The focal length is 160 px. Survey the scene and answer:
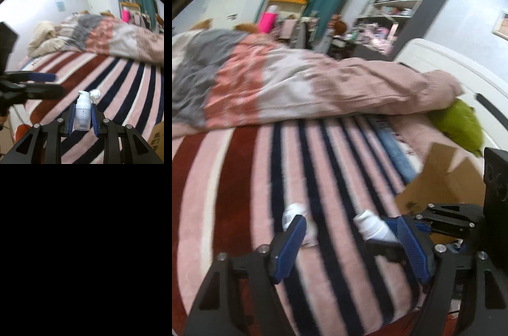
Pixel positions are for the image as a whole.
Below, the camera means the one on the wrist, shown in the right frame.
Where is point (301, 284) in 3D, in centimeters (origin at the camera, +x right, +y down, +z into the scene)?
(-6.0, 16.7, 17.8)

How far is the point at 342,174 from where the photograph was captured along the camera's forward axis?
1.187 ft

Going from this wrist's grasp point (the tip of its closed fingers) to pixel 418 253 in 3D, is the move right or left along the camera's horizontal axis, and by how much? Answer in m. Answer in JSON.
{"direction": "right", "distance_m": 0.034}

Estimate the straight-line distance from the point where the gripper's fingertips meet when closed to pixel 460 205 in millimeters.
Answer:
137

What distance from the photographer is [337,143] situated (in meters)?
0.438

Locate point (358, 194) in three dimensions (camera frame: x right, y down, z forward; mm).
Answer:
(40, 57, 337)

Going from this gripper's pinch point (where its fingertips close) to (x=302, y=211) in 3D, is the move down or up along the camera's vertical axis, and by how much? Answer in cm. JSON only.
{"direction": "down", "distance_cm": 3.3}

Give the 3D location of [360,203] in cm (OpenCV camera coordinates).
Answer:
(4.4, 7.4, 32.3)

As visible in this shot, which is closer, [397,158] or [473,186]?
[473,186]

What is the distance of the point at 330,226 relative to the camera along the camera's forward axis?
0.266 metres

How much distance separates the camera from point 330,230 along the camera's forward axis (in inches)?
10.26

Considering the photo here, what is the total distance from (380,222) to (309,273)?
141mm

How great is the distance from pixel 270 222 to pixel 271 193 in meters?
0.058

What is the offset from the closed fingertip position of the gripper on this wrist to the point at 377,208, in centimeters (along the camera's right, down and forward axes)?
(7.2, 4.7, 20.0)

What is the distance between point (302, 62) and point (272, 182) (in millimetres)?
372

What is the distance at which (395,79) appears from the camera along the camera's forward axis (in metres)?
0.469

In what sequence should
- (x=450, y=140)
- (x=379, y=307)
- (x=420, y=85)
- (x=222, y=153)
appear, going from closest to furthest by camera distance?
(x=379, y=307), (x=222, y=153), (x=420, y=85), (x=450, y=140)

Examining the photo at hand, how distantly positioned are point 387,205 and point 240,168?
1.067ft

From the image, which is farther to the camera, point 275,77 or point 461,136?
point 461,136

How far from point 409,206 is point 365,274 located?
17.2cm

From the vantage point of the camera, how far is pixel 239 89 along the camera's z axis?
31.1 centimetres

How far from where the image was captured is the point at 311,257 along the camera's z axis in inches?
8.55

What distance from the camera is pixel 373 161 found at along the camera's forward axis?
1.437 ft

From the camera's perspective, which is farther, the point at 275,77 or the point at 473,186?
the point at 275,77

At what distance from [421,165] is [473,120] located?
417 millimetres

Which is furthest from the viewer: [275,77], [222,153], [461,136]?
[461,136]

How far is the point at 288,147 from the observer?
1.181 ft
